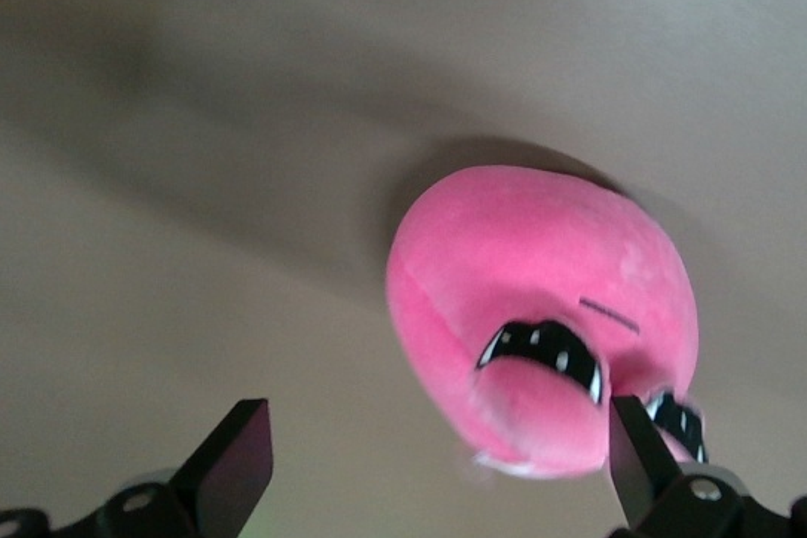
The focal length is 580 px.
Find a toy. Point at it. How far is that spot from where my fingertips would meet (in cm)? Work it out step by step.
Where the fingertips would meet: pixel (439, 406), depth ≈ 16.4 cm
Toy: pixel (541, 302), depth ≈ 24.6 cm
Ahead = object depth - fingertip depth = 24.6 - 16.4 = 8.2 cm
Right of the fingertips ≈ 3.8 cm
Down from the fingertips ≈ -1.5 cm
Total distance = sqrt(ahead^2 + right^2 + down^2) = sqrt(8.2^2 + 3.8^2 + (-1.5)^2) = 9.2 cm
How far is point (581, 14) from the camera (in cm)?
31.8
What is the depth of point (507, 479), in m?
0.469
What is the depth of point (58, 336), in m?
0.456
